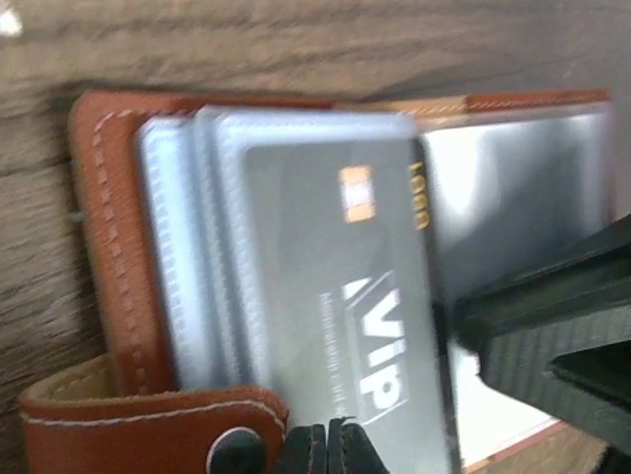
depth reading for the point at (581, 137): 16.3 cm.
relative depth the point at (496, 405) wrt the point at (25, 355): 6.4 cm.
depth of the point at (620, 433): 11.9 cm.
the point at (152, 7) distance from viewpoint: 9.9 cm.
